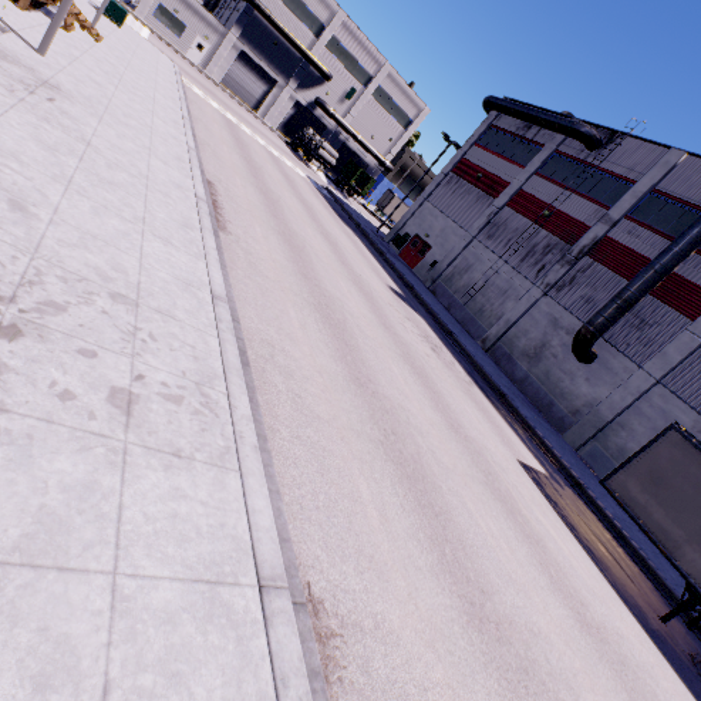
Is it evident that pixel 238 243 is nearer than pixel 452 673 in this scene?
No

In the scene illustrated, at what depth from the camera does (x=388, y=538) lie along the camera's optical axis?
6.49 m

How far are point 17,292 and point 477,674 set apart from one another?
675cm

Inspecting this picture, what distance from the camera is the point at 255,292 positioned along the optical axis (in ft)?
33.0

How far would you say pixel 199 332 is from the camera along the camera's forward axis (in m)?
6.61

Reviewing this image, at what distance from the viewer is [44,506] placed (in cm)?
333

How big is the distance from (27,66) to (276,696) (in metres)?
13.3

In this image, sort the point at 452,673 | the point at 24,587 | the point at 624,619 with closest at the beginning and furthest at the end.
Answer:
the point at 24,587, the point at 452,673, the point at 624,619

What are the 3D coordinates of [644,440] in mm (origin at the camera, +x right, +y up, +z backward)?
(13086, -3937, -20426)

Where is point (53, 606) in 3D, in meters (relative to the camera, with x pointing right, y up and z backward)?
(-1.86, -1.59, -2.92)

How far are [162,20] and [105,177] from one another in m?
50.7

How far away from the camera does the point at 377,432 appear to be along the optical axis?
887 centimetres

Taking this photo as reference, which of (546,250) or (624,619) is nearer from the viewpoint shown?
(624,619)

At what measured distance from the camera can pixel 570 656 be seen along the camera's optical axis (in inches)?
296

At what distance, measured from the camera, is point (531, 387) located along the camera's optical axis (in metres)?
25.2

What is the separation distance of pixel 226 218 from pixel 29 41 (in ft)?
22.2

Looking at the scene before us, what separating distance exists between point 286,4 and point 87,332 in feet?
188

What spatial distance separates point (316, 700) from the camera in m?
3.90

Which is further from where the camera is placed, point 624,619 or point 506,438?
point 506,438

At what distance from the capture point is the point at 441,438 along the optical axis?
1117 centimetres

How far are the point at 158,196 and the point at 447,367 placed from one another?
12.2 m

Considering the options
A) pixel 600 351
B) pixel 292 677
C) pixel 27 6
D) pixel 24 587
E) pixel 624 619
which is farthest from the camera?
pixel 600 351

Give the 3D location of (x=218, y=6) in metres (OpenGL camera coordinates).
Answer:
(-20.45, 53.26, -67.90)
